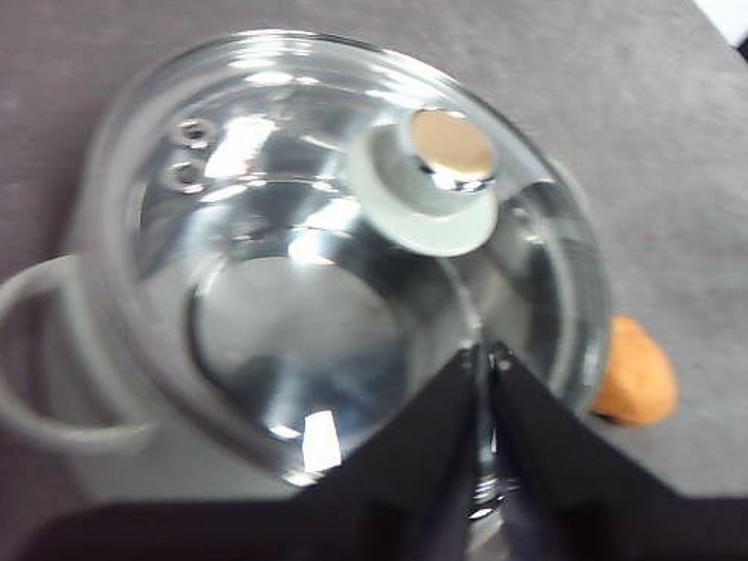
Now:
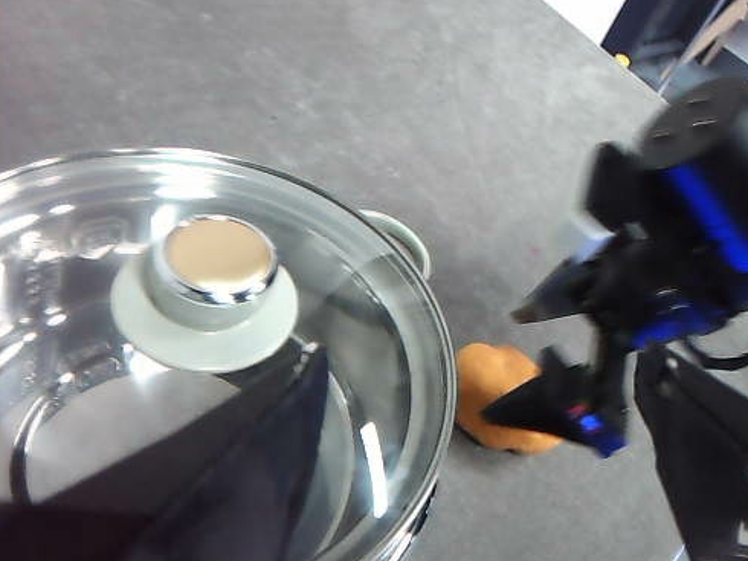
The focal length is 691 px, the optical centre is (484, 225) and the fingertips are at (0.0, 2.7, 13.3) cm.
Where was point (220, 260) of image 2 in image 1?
[452, 148]
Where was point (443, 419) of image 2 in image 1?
[591, 359]
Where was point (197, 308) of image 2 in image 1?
[421, 186]
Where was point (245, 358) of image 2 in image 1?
[440, 246]
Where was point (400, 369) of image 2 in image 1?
[544, 305]
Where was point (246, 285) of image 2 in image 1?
[468, 177]
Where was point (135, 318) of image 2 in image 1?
[361, 184]
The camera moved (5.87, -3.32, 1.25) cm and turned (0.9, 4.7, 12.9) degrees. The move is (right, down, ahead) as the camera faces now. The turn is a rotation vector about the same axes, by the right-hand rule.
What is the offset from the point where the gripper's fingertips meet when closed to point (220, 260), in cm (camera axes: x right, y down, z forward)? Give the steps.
In image 1: (452, 148)
Lens distortion: small
With the camera's turn undone = (452, 148) rotated by (-0.9, -4.7, -12.9) degrees = (380, 174)
Parallax in x = 380 − 220 = 160 px
Pixels from centre = 380 − 484 = -104 px
Depth = (focal length × move right − pixels from centre × move ahead) / parallax = (691 × 5.87 − (-104) × 1.25) / 160 = (4056.17 − (-130)) / 160 = 4186.17 / 160 = 26.2 cm
Right of the camera = (x − centre x) × depth / focal length = (220 − 484) × 26.2 / 691 = -10.0 cm
Down from the camera = (y − centre y) × depth / focal length = (260 − 225) × 26.2 / 691 = 1.3 cm
From the fingertips = (right, down, depth) − fingertips = (-10.0, 1.3, 26.2) − (0.0, 2.7, 13.3) = (-10.0, -1.4, 12.9) cm
If I closed now, would that point be between the fingertips? no
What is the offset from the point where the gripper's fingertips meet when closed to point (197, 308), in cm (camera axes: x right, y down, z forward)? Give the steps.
In image 1: (421, 186)
Lens distortion: small
With the camera's turn undone = (421, 186) rotated by (-0.9, -4.7, -12.9) degrees = (358, 218)
Parallax in x = 358 − 197 = 161 px
Pixels from centre = 358 − 484 = -126 px
Depth = (focal length × move right − pixels from centre × move ahead) / parallax = (691 × 5.87 − (-126) × 1.25) / 161 = (4056.17 − (-157.5)) / 161 = 4213.67 / 161 = 26.2 cm
Right of the camera = (x − centre x) × depth / focal length = (197 − 484) × 26.2 / 691 = -10.9 cm
Down from the camera = (y − centre y) × depth / focal length = (308 − 225) × 26.2 / 691 = 3.1 cm
From the fingertips = (right, down, depth) − fingertips = (-10.9, 3.1, 26.2) − (0.0, 2.7, 13.3) = (-10.9, 0.4, 12.9) cm
If I closed now, would that point be between the fingertips? no
